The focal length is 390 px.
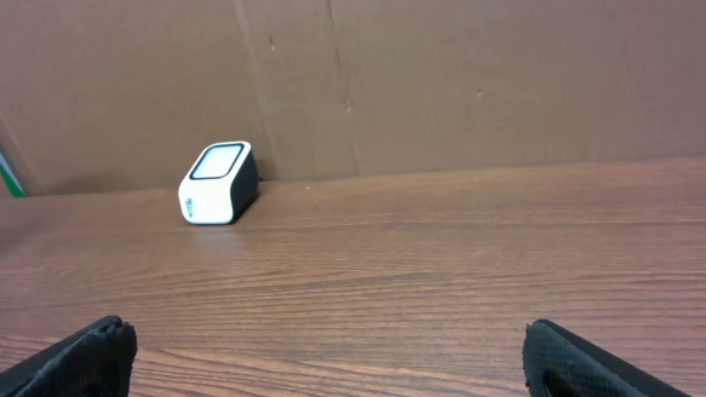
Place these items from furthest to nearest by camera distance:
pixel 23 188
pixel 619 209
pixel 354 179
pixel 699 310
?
pixel 23 188 > pixel 354 179 > pixel 619 209 > pixel 699 310

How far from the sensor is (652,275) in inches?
14.04

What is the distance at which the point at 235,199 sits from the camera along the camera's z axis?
56.9 cm

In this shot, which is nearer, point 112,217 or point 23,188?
point 112,217

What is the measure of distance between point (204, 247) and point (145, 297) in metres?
0.10

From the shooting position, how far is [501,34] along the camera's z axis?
1.718ft

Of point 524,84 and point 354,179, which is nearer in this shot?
point 524,84

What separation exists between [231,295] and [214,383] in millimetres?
113

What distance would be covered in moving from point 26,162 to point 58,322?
0.60 meters

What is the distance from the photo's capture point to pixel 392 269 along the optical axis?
42.1 cm

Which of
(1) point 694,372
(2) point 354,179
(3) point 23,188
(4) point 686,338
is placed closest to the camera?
(1) point 694,372

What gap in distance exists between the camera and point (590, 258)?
390mm

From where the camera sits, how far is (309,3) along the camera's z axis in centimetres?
55.5

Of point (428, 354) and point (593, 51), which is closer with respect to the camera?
point (428, 354)

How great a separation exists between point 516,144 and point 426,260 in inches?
10.66

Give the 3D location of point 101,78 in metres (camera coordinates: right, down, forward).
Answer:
(-0.458, -0.219, 0.687)

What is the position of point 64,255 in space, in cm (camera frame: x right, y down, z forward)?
(-43.1, 8.6, 56.5)

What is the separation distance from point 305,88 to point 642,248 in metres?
0.47

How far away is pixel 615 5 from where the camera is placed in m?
0.48

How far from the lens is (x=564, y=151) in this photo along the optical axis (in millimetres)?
576

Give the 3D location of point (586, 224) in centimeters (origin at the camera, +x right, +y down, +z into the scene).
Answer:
(25.6, 2.9, 44.0)

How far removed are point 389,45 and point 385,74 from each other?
41 mm

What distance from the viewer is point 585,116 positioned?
54.9 centimetres
